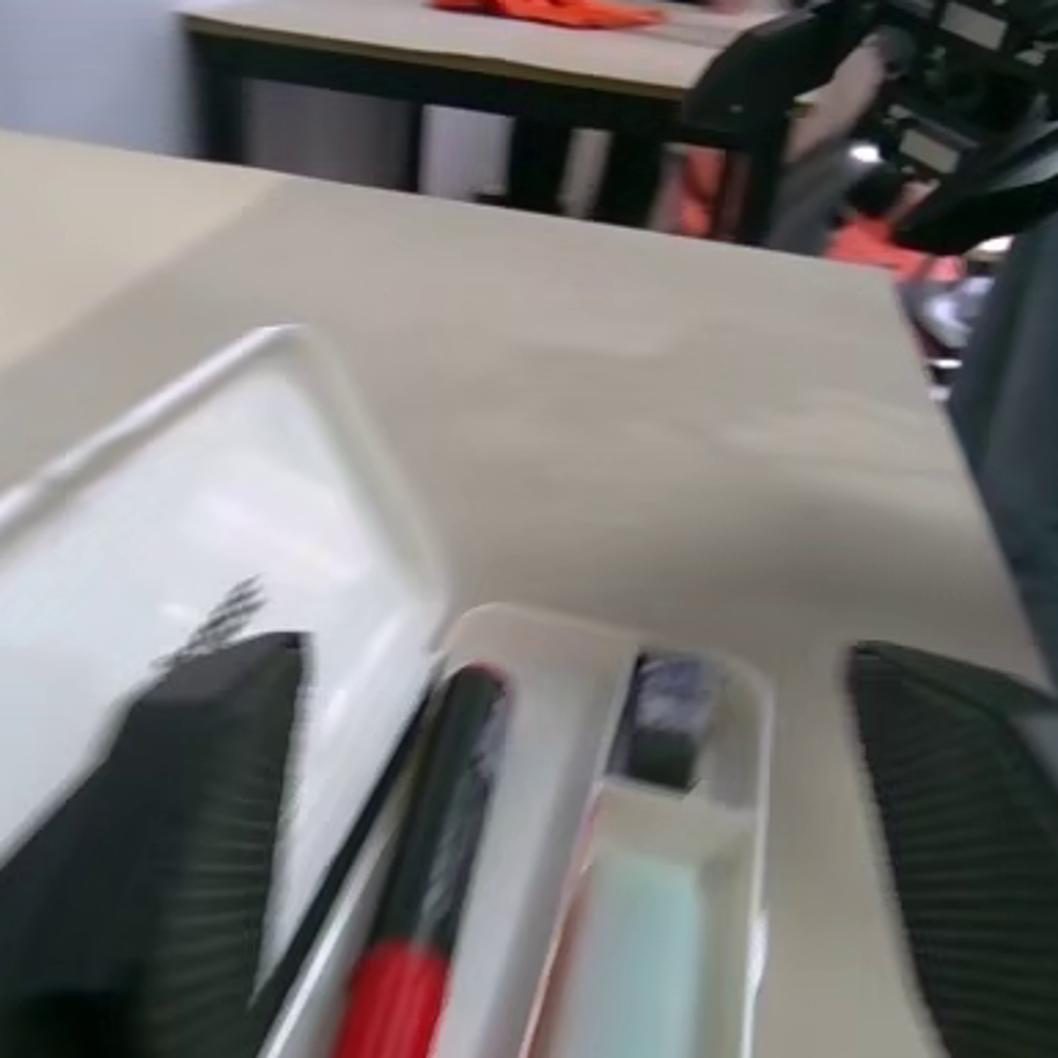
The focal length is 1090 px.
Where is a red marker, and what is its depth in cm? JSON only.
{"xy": [391, 998], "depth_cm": 18.5}
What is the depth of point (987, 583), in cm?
35.4
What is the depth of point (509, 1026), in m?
0.197
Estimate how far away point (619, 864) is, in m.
0.212
